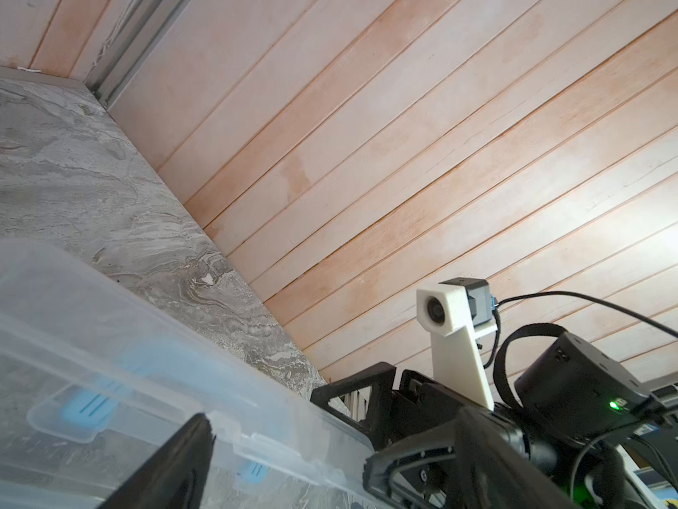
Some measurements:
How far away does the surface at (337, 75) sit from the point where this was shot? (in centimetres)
About 46.2 cm
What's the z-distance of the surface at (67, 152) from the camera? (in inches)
About 13.8 in
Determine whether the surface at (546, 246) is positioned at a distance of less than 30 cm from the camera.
Nope
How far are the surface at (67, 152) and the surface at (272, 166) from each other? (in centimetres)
About 27.7 cm
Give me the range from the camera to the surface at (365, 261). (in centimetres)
About 56.7 cm
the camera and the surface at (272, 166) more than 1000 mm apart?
Nope
